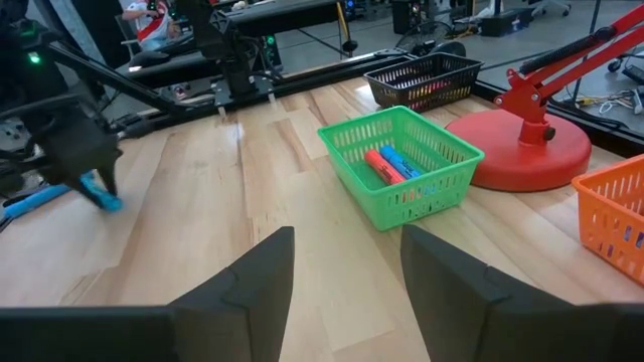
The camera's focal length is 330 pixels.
Question: How much distance separates the camera from the spot at pixel <64, 116>? Round it.
Answer: 0.35 m

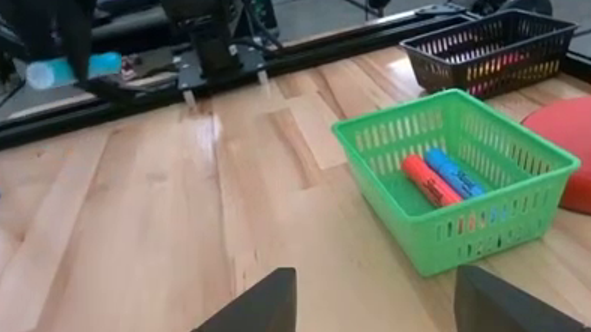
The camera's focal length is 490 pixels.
Question: How much distance separates the camera from the spot at pixel <155, 24>? Round it.
Answer: 1.03 m

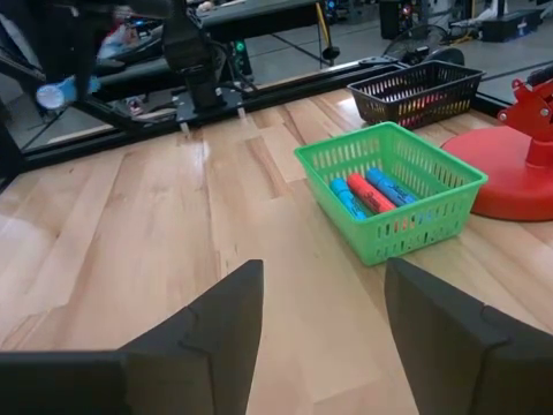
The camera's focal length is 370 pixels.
Question: How much distance separates the camera from the spot at pixel <456, 143>? Round it.
Answer: 0.39 m

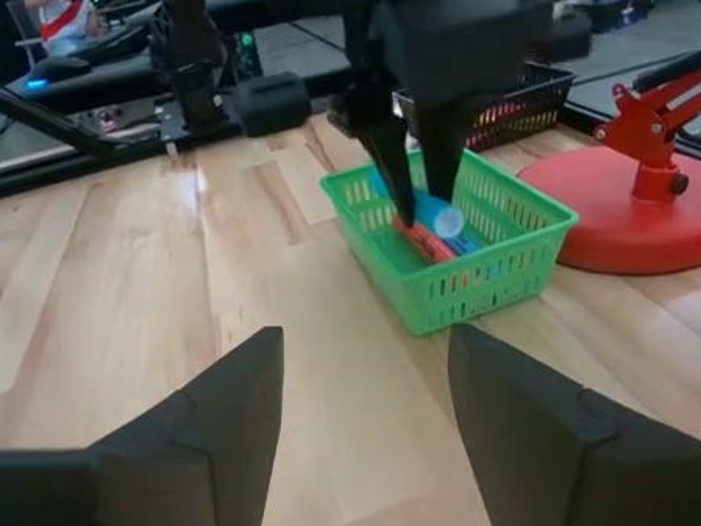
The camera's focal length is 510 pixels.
Question: How much distance separates the camera from the spot at pixel <481, 314>? Round it.
Answer: 0.32 m

